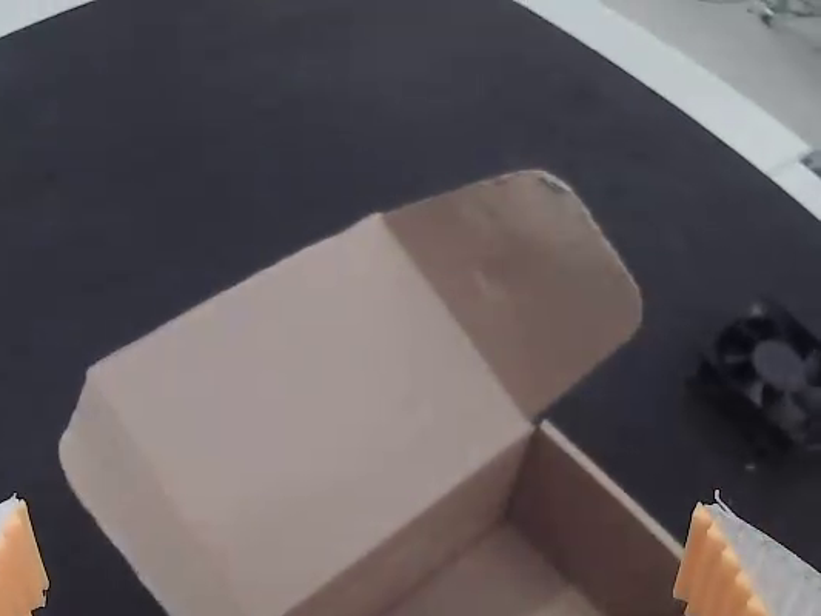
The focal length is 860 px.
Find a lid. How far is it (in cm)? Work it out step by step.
Location: (258, 442)
Endpoints: (273, 268), (435, 502)
Size in pixels = sqrt((435 - 273)^2 + (502 - 268)^2) = 285 px
True size ≈ 12.6 cm
Depth = focal length * true size / size in pixels = 860 * 12.6 / 285 = 38.0 cm
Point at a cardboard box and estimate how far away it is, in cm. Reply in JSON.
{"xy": [316, 462], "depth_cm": 35.7}
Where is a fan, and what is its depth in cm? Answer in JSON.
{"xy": [761, 370], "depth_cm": 50.1}
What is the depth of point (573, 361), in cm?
36.9
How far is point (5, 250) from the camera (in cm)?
59.4
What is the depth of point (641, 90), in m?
0.771
